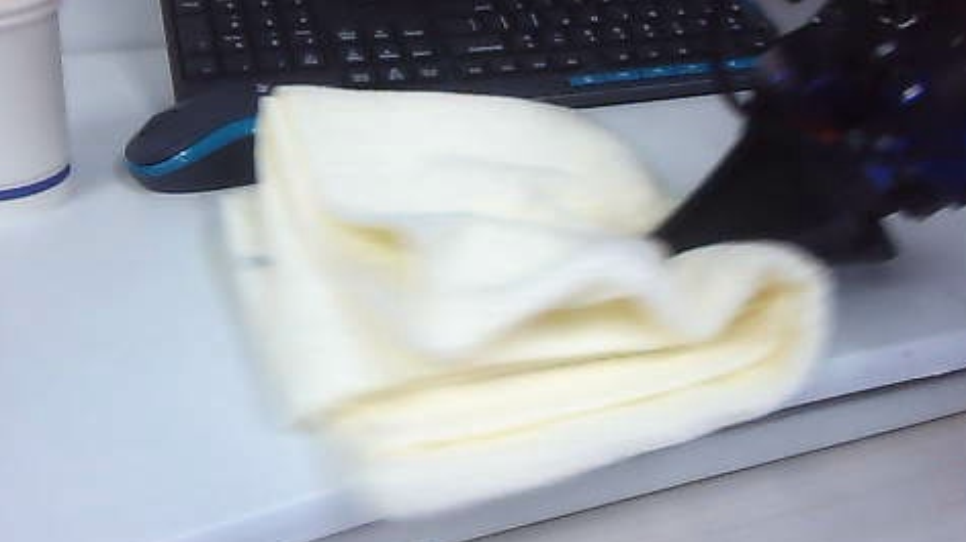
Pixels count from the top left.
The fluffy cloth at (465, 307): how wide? It's about 21.3 cm across.
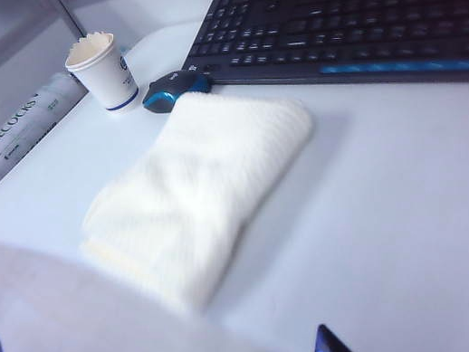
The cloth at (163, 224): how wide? It's about 19.1 cm across.
